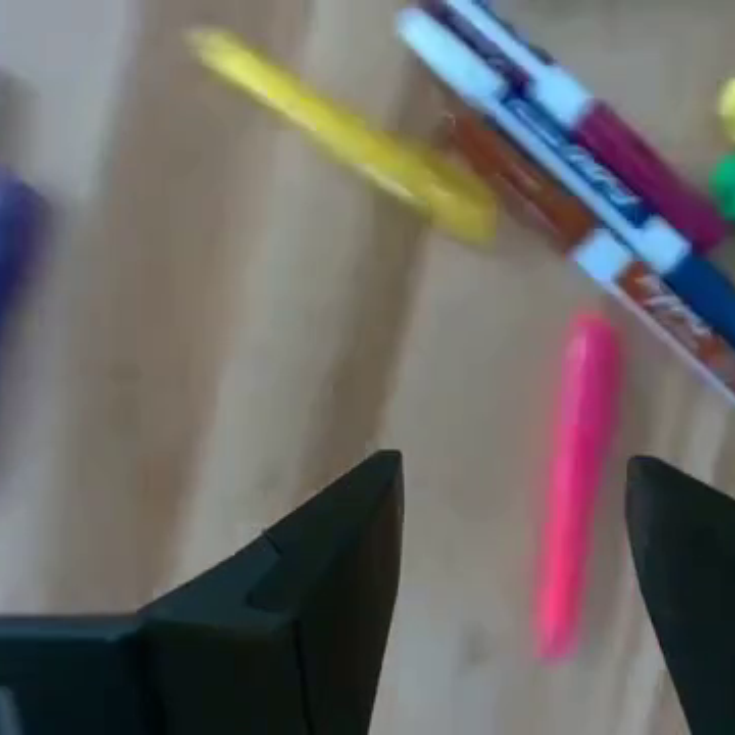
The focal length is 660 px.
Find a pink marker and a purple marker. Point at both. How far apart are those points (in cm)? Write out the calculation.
Pink marker: at (589, 395), depth: about 16.6 cm
Purple marker: at (7, 207), depth: about 16.3 cm
Difference in the image plane: about 15.2 cm
Depth difference = 16.6 - 16.3 = 0.3 cm
Total distance = sqrt(difference in the image plane^2 + depth difference^2) = sqrt(15.2^2 + 0.3^2) = 15.2 cm
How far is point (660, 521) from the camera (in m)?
0.093
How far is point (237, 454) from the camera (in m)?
0.172
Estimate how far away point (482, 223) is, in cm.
16.6
